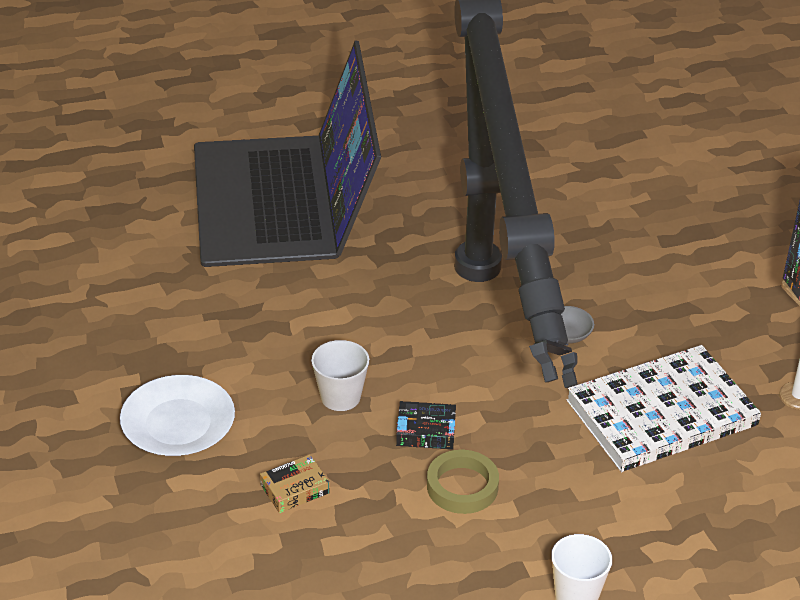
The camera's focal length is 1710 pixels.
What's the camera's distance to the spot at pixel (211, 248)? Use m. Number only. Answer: 2.89
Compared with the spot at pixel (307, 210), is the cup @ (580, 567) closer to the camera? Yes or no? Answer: Yes
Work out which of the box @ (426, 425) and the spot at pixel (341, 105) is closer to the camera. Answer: box @ (426, 425)
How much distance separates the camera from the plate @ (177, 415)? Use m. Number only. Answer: 2.60
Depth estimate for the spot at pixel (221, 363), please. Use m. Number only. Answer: 2.69
